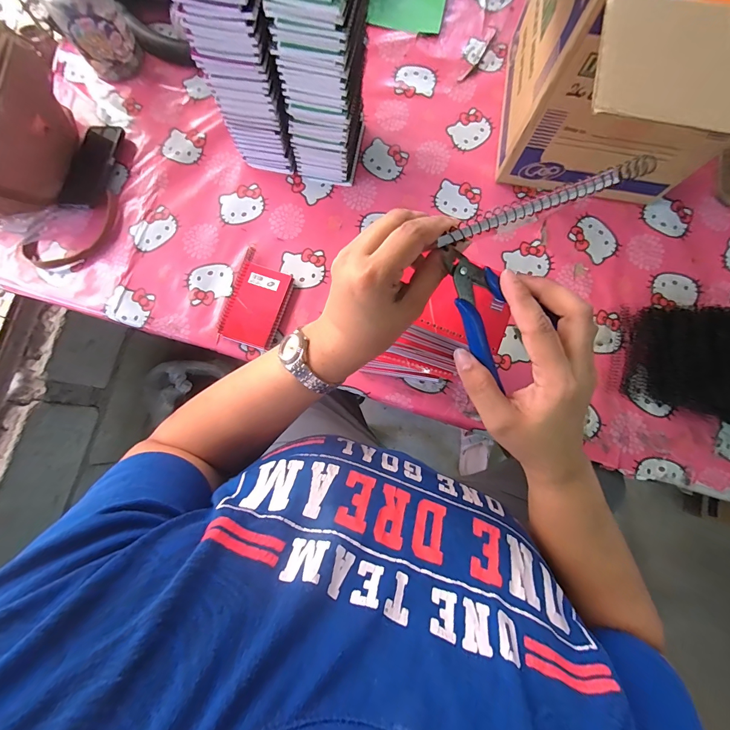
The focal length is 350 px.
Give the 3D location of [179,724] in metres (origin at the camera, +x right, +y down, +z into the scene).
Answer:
(-0.073, 0.141, 0.138)

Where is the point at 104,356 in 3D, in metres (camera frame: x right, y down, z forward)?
(-0.678, -0.023, 0.918)

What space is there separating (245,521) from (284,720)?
0.330 ft

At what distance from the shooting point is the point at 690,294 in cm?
59.8

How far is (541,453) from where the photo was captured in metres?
0.257

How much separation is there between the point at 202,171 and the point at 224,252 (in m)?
0.171

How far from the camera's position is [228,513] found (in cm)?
22.6

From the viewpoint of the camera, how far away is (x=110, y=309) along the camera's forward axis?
59.4 cm

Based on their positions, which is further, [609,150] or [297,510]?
[609,150]

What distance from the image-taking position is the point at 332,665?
0.171 m

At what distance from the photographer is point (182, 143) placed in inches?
25.60

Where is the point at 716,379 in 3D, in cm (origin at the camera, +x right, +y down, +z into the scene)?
(50.3, 2.0, 50.4)

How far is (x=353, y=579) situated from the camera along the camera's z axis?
0.709ft

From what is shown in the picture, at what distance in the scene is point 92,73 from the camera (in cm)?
68.6

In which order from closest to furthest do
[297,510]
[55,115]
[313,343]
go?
[297,510], [313,343], [55,115]

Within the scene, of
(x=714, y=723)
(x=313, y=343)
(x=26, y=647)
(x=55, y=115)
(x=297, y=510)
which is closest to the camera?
(x=26, y=647)

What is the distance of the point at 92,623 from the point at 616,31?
61.0cm

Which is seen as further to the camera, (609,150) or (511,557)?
(609,150)

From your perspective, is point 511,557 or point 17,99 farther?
point 17,99

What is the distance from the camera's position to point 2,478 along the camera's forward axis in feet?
2.447

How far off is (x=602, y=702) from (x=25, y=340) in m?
1.081

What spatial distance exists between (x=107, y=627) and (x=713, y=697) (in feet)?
6.225

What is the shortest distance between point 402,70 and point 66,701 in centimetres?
90.0
